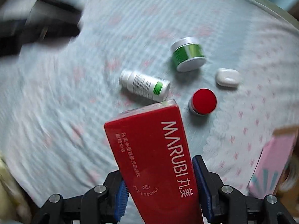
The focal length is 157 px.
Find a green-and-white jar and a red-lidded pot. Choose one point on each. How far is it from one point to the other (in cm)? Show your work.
Green-and-white jar: at (189, 54), depth ~ 31.9 cm
Red-lidded pot: at (203, 101), depth ~ 32.5 cm
Gap across the image ~ 10.8 cm
Depth gap = 32.5 - 31.9 = 0.6 cm
Straight-line distance = sqrt(gap across the image**2 + depth gap**2) = sqrt(10.8**2 + 0.6**2) = 10.8 cm
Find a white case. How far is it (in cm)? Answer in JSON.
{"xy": [227, 77], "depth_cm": 35.9}
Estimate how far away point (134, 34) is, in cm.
40.2
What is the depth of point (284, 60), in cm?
36.1
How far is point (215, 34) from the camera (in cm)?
38.8
